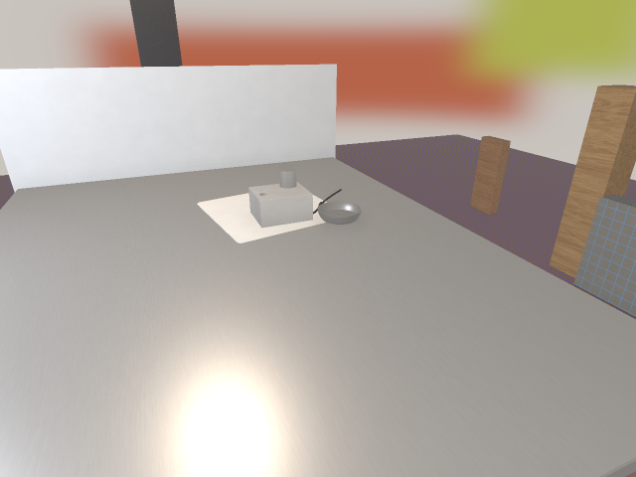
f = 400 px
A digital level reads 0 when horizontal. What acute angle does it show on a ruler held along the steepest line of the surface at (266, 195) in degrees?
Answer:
1°
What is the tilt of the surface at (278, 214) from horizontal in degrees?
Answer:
90°
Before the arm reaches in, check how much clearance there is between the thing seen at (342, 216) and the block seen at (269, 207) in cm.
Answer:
1.5 centimetres
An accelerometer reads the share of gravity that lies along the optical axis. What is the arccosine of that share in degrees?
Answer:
65°
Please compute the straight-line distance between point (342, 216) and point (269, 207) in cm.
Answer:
20.6 centimetres
